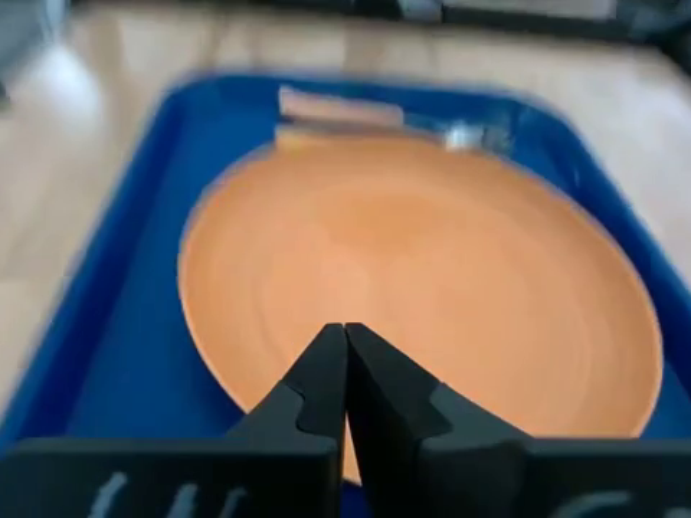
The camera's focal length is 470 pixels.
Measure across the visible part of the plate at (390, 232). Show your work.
True span ≈ 23.4 cm
Edges: (178, 261), (649, 301)
Span in pixels = √((649 − 178)² + (301 − 261)²) = 473 px
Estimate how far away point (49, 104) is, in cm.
39.6
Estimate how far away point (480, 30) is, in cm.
57.2
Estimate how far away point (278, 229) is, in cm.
28.5
